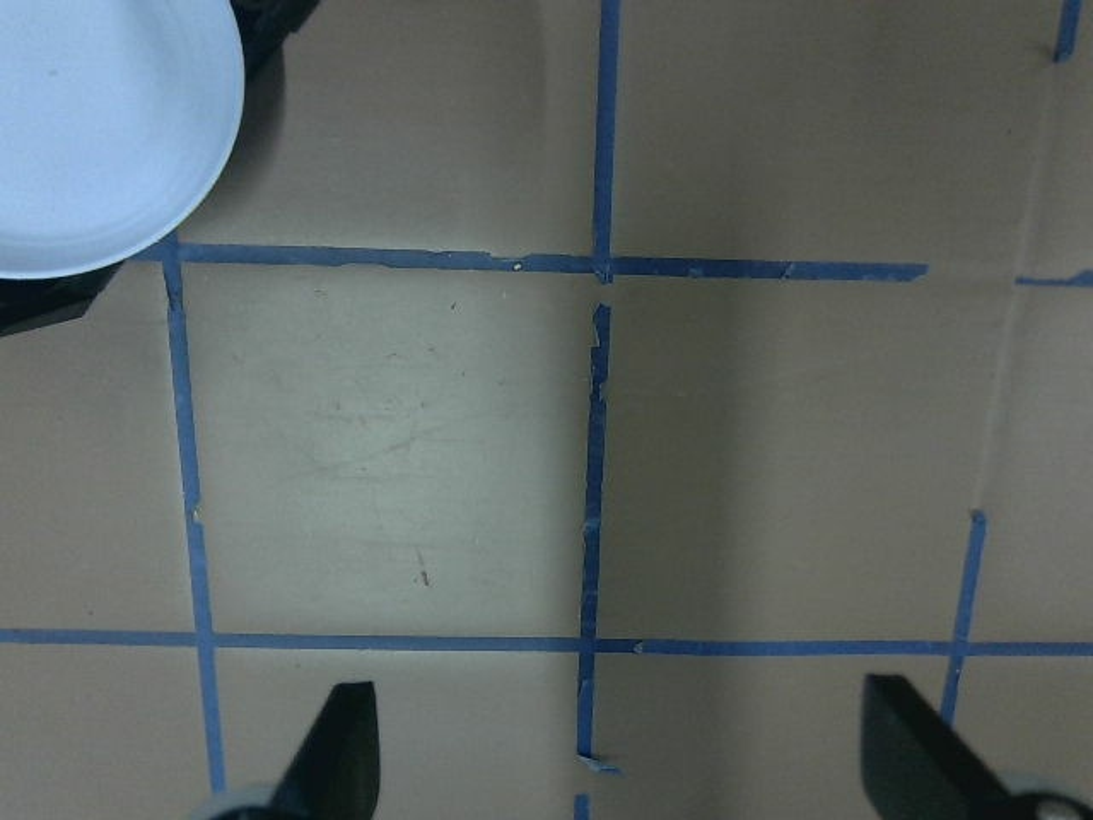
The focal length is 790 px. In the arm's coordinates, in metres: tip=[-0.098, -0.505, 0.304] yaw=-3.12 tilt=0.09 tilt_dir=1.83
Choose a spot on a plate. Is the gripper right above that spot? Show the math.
Plate: pixel (120, 89)
Going straight down, the gripper lands at: (564, 406)
Gap right in the image ≈ -0.226 m
Gap up in the image ≈ 0.174 m
Image right, in the arm's axes = (cos(yaw), sin(yaw)) = (cos(-3.12), sin(-3.12)) = (-1.000, -0.022)
Image up, in the arm's axes = (-sin(yaw), cos(yaw)) = (0.022, -1.000)
Move = gap right × image right + gap up × image up = -0.226 × (-1.000, -0.022) + 0.174 × (0.022, -1.000) = (0.230, -0.169) m
Goal = tip + move = (-0.098, -0.505) + (0.230, -0.169) = (0.132, -0.674) m
Distance to move = √(0.230² + (-0.169)²) = 0.285 m
Lined up (within 0.02 m)? 0.285 ≥ 0.02, so no
